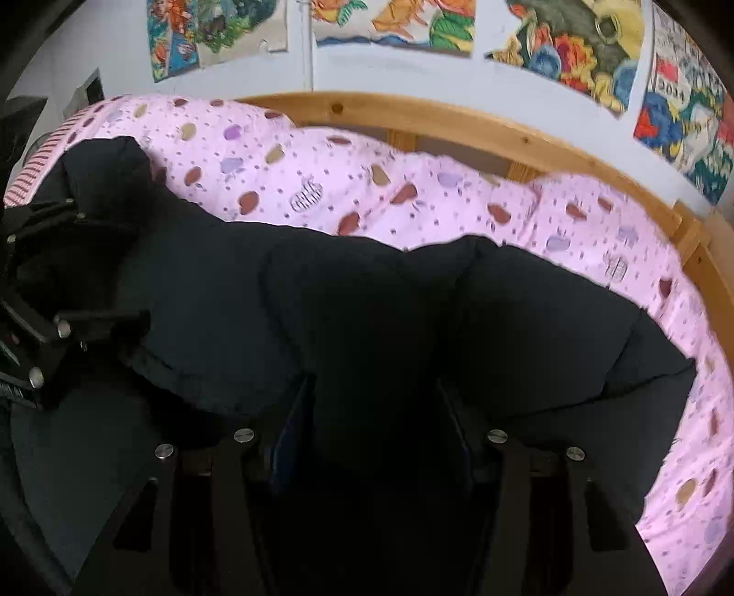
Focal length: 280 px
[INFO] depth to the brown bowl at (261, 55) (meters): Not in frame.
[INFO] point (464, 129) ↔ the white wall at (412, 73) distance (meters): 0.133
